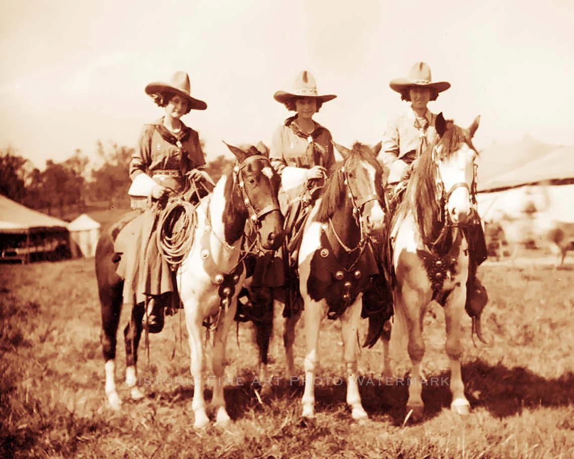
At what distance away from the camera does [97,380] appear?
271 inches

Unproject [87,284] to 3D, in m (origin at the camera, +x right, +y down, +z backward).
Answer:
(-5.13, 1.42, -13.74)

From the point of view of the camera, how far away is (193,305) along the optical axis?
17.5 feet

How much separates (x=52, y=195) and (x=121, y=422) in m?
5.80

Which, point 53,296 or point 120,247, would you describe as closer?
point 120,247

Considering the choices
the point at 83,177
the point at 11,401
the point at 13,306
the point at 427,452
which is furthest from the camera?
the point at 83,177

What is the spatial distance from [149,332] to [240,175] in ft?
7.08

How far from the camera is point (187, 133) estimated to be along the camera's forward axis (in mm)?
6062

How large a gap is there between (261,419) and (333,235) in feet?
6.37

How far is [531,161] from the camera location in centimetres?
623

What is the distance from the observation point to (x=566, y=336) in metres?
7.53

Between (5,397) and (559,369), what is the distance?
6.42m

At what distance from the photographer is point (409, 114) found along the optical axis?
644 cm

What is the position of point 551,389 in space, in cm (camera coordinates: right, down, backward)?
(306, 184, -618)

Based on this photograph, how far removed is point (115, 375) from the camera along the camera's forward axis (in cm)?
671

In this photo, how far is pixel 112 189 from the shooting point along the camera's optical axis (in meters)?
11.9

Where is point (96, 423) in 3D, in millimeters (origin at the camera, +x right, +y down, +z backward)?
(-1846, 1880, -5180)

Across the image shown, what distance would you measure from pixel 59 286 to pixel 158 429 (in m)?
8.69

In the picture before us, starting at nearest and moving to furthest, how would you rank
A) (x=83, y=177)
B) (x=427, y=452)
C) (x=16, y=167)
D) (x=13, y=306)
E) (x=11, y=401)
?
1. (x=427, y=452)
2. (x=11, y=401)
3. (x=16, y=167)
4. (x=13, y=306)
5. (x=83, y=177)

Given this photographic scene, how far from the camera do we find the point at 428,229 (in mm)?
5363

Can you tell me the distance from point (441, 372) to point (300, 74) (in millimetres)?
4263

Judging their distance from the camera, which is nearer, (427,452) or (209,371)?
(427,452)

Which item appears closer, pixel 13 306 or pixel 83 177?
pixel 13 306
